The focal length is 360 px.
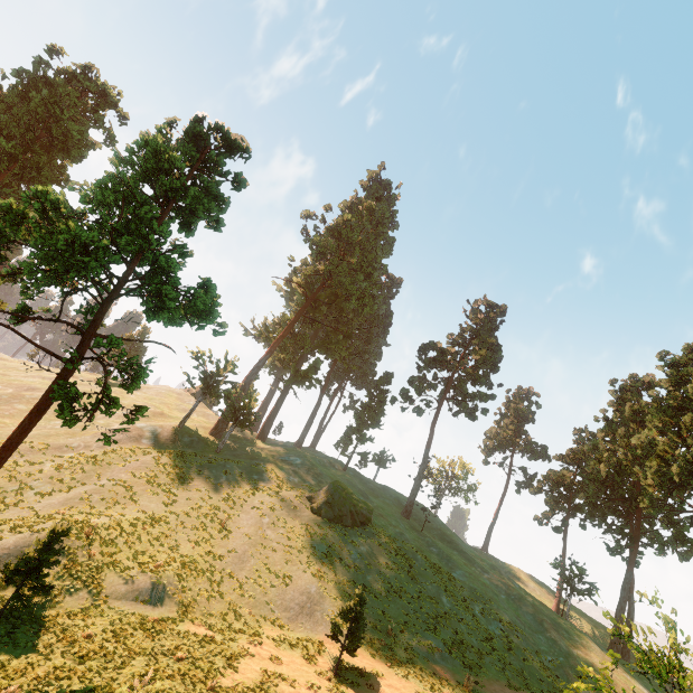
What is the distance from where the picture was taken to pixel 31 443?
29.2 meters

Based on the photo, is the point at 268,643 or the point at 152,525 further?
the point at 152,525

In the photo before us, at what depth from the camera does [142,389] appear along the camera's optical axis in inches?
2414

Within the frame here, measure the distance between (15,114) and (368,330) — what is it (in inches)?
1878

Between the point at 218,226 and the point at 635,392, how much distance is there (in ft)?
172

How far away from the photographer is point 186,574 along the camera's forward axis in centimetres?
2028

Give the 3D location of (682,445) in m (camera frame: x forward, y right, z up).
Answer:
(32.39, 30.18, -8.85)

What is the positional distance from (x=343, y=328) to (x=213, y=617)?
45456mm

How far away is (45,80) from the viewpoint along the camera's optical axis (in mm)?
29249

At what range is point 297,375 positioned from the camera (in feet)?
167

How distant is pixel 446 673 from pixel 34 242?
30.2m

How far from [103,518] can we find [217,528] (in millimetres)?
7135

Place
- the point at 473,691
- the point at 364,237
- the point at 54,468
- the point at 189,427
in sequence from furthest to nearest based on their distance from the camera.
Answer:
the point at 364,237
the point at 189,427
the point at 54,468
the point at 473,691

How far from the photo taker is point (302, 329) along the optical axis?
72009 millimetres

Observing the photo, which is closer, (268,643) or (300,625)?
(268,643)

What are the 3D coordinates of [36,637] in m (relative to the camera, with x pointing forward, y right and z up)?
(13.25, -11.40, -10.69)

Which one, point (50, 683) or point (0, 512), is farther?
point (0, 512)

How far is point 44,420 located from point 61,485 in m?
13.7

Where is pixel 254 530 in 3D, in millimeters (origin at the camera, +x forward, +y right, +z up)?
(26652, -6814, -13585)

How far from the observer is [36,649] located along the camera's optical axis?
12696 millimetres

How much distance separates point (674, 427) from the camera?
33436mm

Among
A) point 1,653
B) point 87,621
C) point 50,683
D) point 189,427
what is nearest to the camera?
point 50,683

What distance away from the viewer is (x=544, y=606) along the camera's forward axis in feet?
123
